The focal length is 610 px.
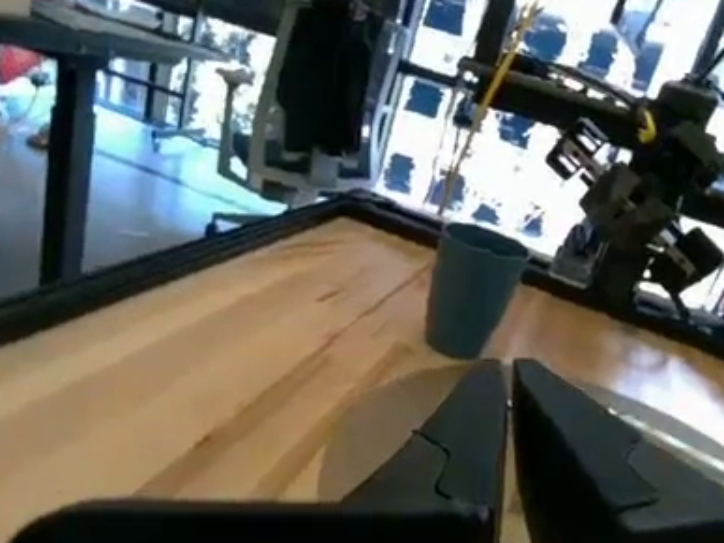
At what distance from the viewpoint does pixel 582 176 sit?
562 millimetres

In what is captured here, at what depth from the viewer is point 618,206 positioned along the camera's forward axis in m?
0.516

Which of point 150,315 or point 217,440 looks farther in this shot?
point 150,315

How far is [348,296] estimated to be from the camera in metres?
0.544

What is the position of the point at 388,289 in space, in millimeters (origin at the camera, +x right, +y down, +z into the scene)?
(26, 17, 576)

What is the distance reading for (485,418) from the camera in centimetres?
7.6

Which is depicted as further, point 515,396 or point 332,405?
point 332,405

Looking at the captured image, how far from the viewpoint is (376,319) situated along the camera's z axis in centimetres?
51.8

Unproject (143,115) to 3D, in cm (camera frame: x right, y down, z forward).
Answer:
(-123.7, -89.5, 366.3)

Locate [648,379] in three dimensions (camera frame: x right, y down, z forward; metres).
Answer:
(0.264, 0.099, 0.527)

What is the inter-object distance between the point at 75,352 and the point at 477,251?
28.3cm

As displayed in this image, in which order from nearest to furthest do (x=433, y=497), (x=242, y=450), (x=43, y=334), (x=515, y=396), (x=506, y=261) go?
(x=433, y=497) < (x=515, y=396) < (x=242, y=450) < (x=43, y=334) < (x=506, y=261)

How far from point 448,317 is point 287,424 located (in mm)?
178

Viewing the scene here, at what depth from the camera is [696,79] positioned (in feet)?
1.817

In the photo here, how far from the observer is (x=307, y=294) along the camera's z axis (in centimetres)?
52.9

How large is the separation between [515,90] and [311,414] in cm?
38.7

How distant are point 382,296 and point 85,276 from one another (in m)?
0.240

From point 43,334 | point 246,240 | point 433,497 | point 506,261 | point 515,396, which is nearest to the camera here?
point 433,497

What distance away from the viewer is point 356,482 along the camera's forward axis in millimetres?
335

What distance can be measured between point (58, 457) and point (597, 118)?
1.633 feet

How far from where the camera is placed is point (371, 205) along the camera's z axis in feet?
2.495

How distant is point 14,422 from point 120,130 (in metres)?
3.633

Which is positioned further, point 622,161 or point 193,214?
point 193,214
